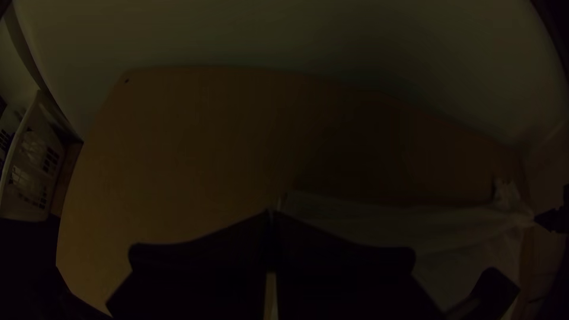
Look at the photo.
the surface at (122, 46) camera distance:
22 cm
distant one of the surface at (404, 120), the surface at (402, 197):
the surface at (404, 120)
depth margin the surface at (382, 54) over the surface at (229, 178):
4 cm
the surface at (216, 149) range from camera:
20 cm
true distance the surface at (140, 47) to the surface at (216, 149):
22 cm
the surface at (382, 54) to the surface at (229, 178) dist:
27 cm
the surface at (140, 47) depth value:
23 cm
